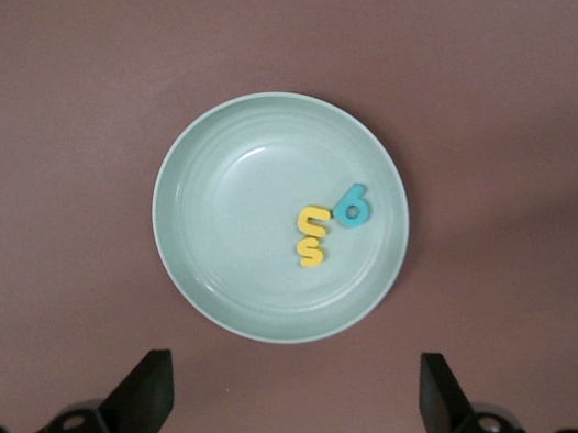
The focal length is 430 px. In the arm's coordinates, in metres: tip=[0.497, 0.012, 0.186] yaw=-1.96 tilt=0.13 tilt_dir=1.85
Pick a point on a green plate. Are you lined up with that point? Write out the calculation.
Green plate: at (193, 261)
Going straight down, the gripper lands at: (335, 236)
Offset right in the image: about -0.118 m
Offset up in the image: about -0.021 m
Image right, in the arm's axes = (cos(yaw), sin(yaw)) = (cos(-1.96), sin(-1.96)) = (-0.379, -0.925)
Image up, in the arm's axes = (-sin(yaw), cos(yaw)) = (0.925, -0.379)
Move = offset right * image right + offset up * image up = -0.118 * (-0.379, -0.925) + (-0.021) * (0.925, -0.379) = (0.025, 0.117) m
Target = tip + move = (0.497, 0.012) + (0.025, 0.117) = (0.522, 0.129) m
Distance to move = sqrt(0.025^2 + 0.117^2) = 0.120 m
Lined up (within 0.02 m)? 0.120 >= 0.02, so no
